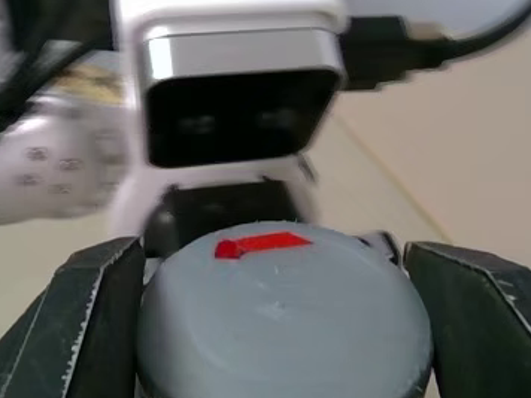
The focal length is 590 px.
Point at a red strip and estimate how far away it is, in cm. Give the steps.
Pixel: (270, 242)
Opposite edges: (216, 252), (301, 238)
Size in the image = √((301 − 216)² + (252 − 238)²) = 86 px
Real size ≈ 1.6 cm
Depth = focal length × real size ÷ size in the image = 590 × 1.6 ÷ 86 = 11.0 cm
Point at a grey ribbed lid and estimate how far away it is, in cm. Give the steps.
Pixel: (287, 355)
Opposite edges: (139, 351), (430, 351)
Size in the image = 430 − 139 = 291 px
Real size ≈ 4.4 cm
Depth = focal length × real size ÷ size in the image = 590 × 4.4 ÷ 291 = 8.9 cm
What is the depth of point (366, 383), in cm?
8.2
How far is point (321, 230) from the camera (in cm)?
11.2
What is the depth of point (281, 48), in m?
0.124
